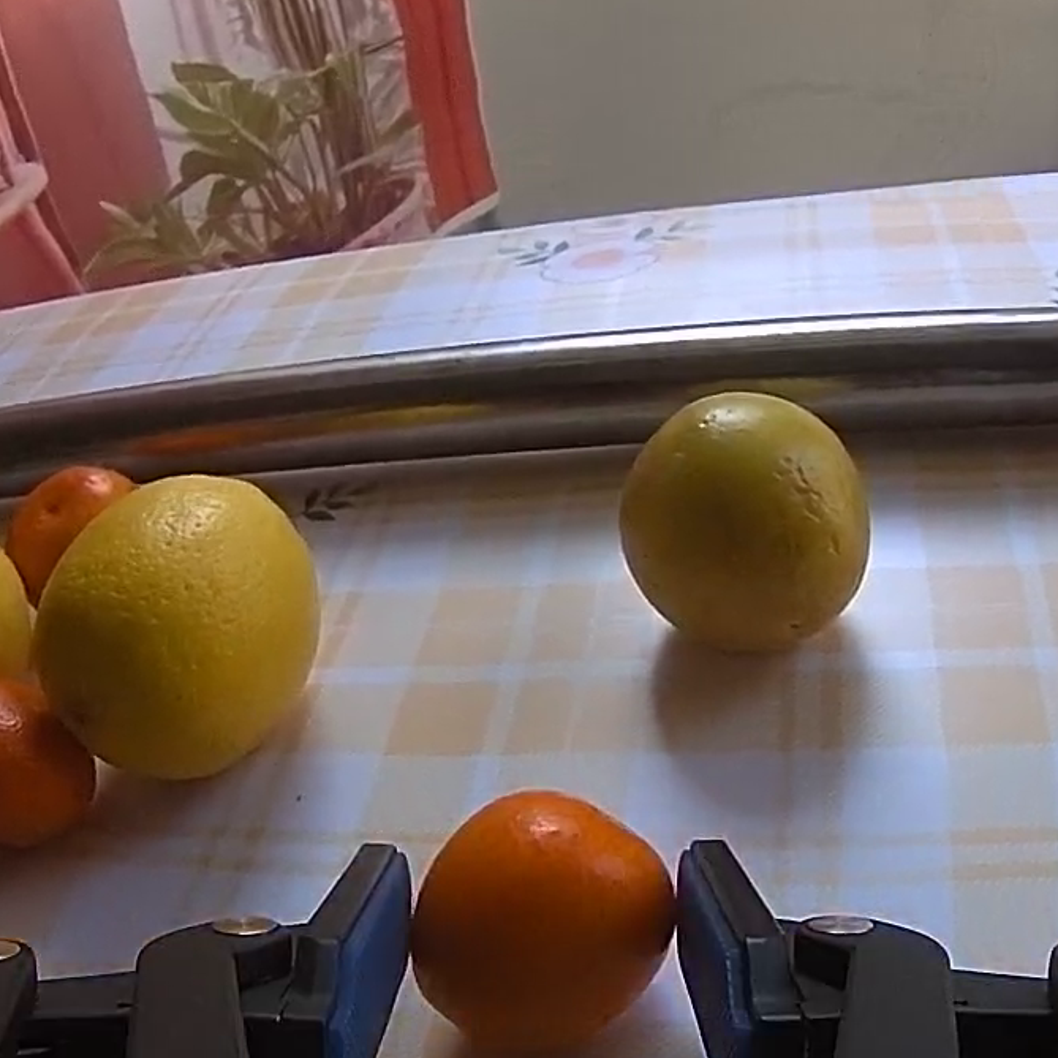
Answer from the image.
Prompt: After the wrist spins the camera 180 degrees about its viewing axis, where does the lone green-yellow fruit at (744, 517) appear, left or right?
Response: left

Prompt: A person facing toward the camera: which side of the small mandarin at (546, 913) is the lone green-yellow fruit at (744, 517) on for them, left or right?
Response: left

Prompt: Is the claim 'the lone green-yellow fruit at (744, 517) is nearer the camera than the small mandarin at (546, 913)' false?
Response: yes

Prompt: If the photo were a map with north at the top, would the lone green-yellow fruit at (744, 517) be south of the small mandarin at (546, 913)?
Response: no

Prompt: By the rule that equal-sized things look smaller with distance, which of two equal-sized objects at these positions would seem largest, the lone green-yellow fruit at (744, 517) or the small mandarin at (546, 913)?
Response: the small mandarin

